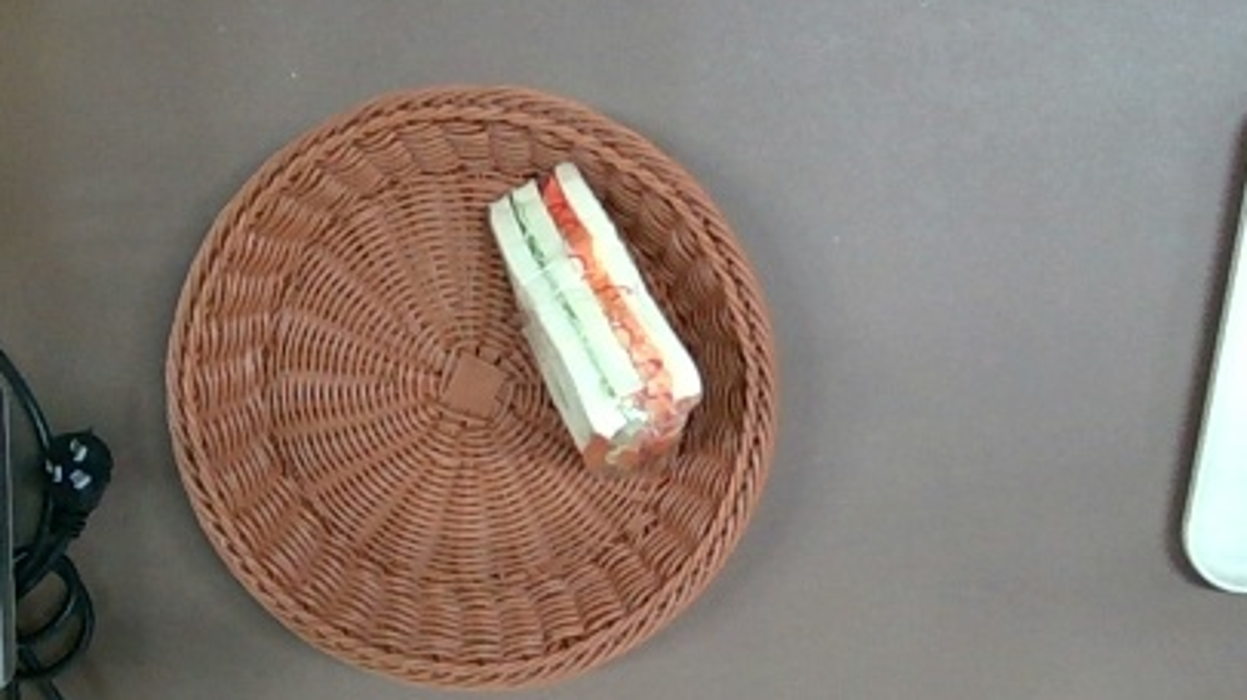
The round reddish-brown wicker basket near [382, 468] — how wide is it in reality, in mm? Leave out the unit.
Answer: 291
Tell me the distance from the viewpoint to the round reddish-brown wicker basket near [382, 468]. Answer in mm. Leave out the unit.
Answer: 615
